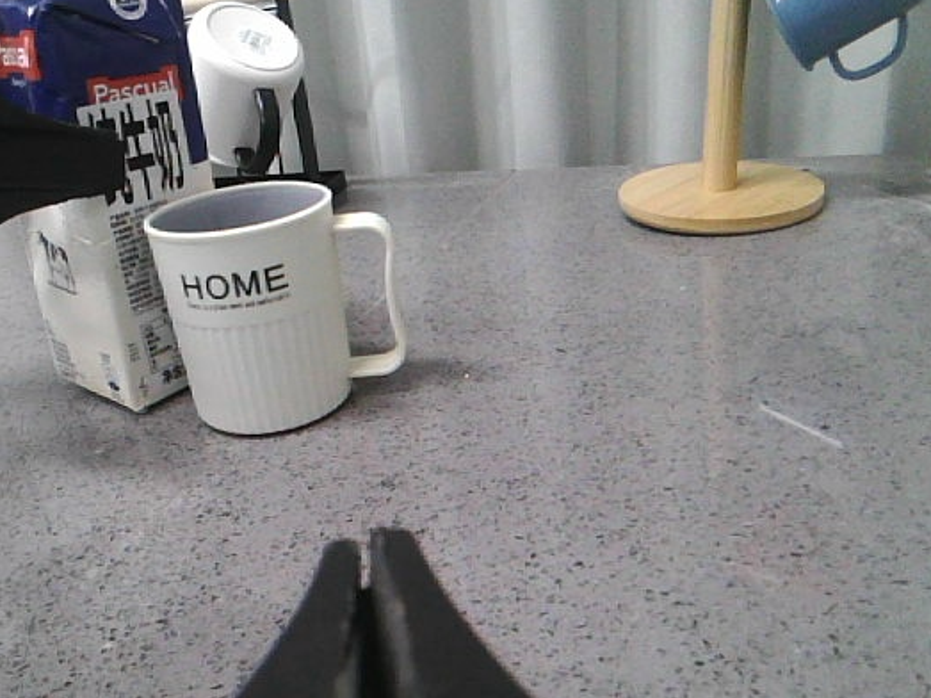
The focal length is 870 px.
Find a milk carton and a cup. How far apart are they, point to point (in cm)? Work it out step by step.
Milk carton: pixel (79, 36), depth ≈ 36.1 cm
Cup: pixel (246, 255), depth ≈ 34.9 cm
Difference in the image plane ≈ 11.4 cm
Depth difference = 36.1 - 34.9 = 1.2 cm
Straight-line distance = √(difference in the image plane² + depth difference²) = √(11.4² + 1.2²) = 11.5 cm
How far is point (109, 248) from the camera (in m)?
0.389
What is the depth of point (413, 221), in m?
0.667
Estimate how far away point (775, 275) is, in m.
0.480
